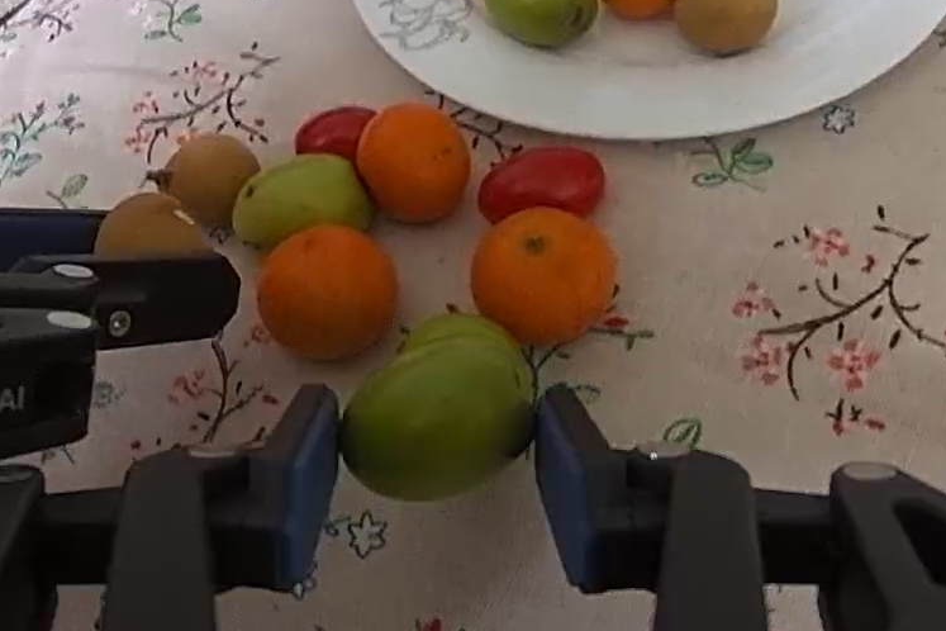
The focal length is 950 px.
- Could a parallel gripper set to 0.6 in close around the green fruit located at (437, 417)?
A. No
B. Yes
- A.
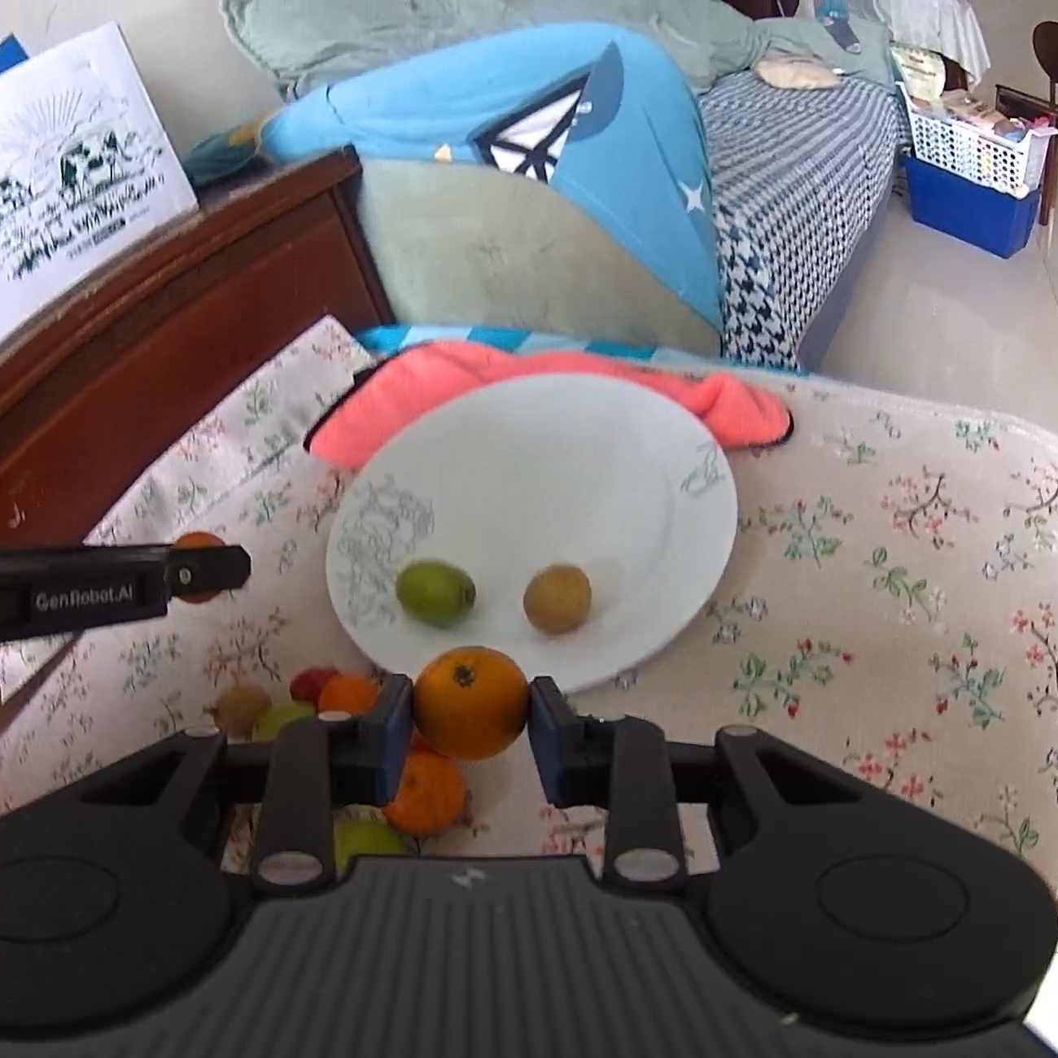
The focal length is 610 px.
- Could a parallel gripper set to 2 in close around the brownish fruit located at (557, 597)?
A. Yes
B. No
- A.
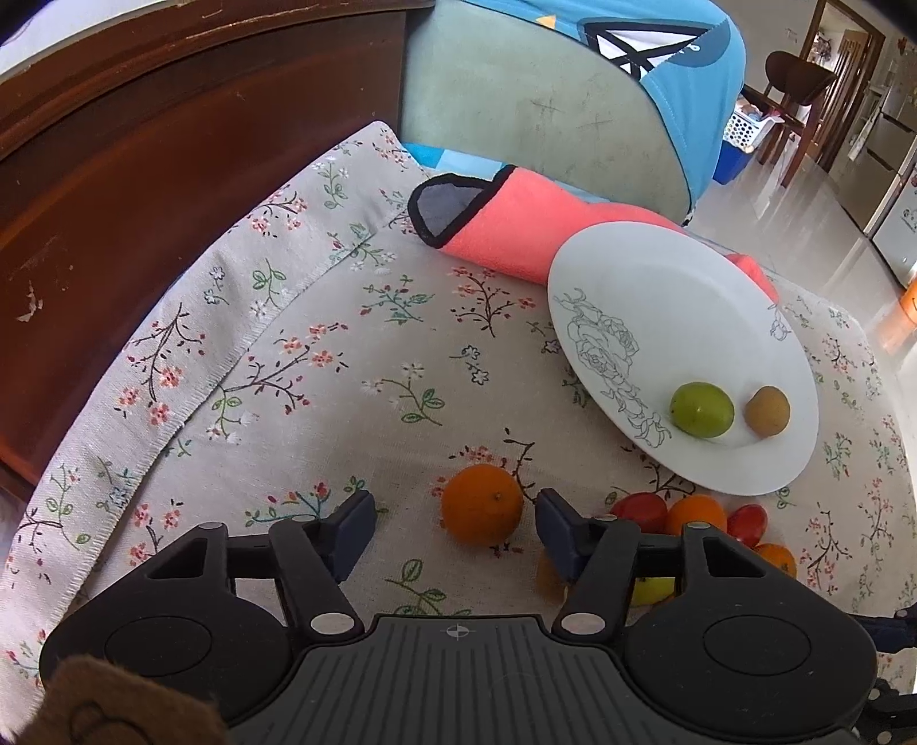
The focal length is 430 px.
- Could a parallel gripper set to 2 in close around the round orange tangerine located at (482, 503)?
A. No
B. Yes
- B.
